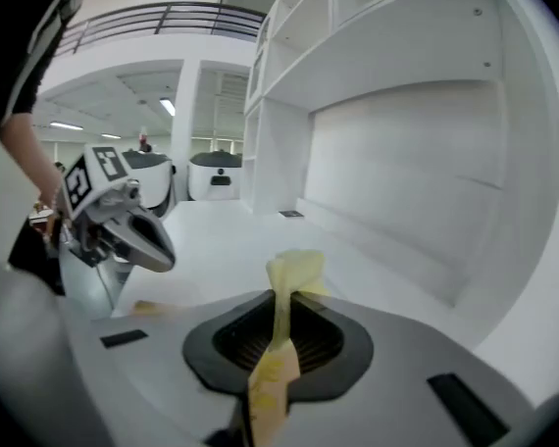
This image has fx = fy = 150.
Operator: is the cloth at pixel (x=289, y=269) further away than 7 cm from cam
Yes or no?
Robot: Yes
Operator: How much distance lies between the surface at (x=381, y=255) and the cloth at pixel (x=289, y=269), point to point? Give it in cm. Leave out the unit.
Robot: 37.4
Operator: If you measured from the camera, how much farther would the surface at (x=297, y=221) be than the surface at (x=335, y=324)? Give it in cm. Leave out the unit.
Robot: 56.8
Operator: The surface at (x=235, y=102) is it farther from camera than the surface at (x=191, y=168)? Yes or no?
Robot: Yes
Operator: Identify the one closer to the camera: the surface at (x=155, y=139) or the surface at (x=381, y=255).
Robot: surface at (x=381, y=255)
